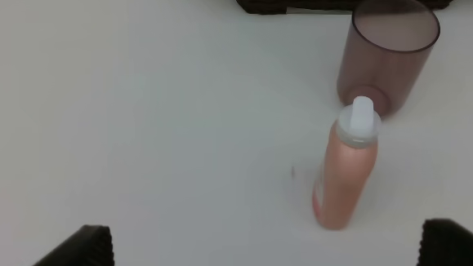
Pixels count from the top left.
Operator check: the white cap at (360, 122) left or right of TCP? Right
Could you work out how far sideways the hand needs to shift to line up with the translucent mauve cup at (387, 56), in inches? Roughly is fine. 4 in to the right
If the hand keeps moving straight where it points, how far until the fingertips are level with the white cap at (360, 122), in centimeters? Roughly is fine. 19 cm
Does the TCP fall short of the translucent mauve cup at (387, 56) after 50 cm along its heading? No
